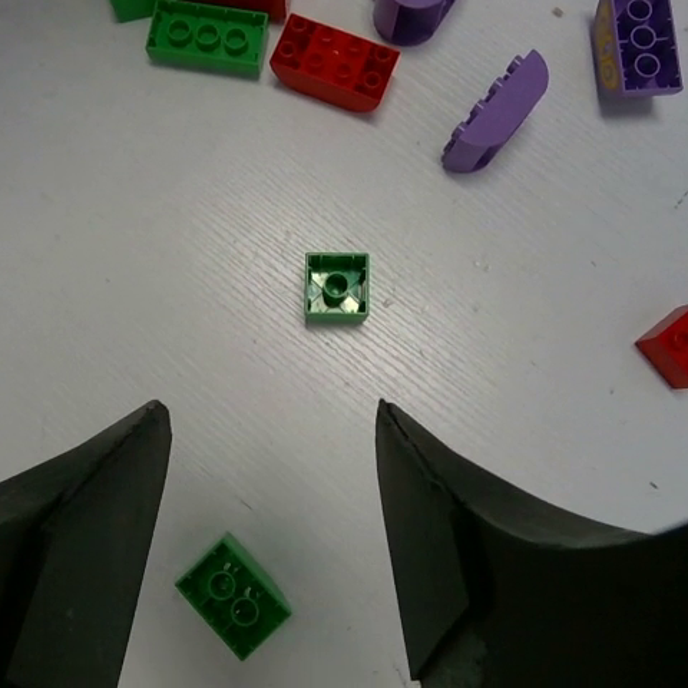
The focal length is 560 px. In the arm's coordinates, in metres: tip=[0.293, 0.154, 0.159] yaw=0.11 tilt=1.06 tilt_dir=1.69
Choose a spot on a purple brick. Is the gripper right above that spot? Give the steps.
Purple brick: at (498, 115)
Going straight down, the gripper lands at: (286, 431)
Gap right in the picture ≈ 0.106 m
Gap up in the picture ≈ 0.155 m
Picture right, in the arm's axes = (cos(yaw), sin(yaw)) = (cos(0.11), sin(0.11)) = (0.994, 0.110)
Picture up, in the arm's axes = (-sin(yaw), cos(yaw)) = (-0.110, 0.994)
Move = gap right × picture right + gap up × picture up = 0.106 × (0.994, 0.110) + 0.155 × (-0.110, 0.994) = (0.088, 0.166) m
Target = tip + move = (0.293, 0.154) + (0.088, 0.166) = (0.381, 0.320) m
Distance to move = √(0.088² + 0.166²) = 0.188 m
Lined up (within 0.02 m)? 0.188 ≥ 0.02, so no
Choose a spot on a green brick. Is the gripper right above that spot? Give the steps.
Green brick: at (227, 586)
Going straight down, the gripper lands at: (286, 431)
Gap right in the picture ≈ -0.027 m
Gap up in the picture ≈ -0.074 m
Picture right, in the arm's axes = (cos(yaw), sin(yaw)) = (cos(0.11), sin(0.11)) = (0.994, 0.110)
Picture up, in the arm's axes = (-sin(yaw), cos(yaw)) = (-0.110, 0.994)
Move = gap right × picture right + gap up × picture up = -0.027 × (0.994, 0.110) + (-0.074) × (-0.110, 0.994) = (-0.019, -0.077) m
Target = tip + move = (0.293, 0.154) + (-0.019, -0.077) = (0.274, 0.077) m
Distance to move = √((-0.019)² + (-0.077)²) = 0.079 m
Lined up (within 0.02 m)? 0.079 ≥ 0.02, so no
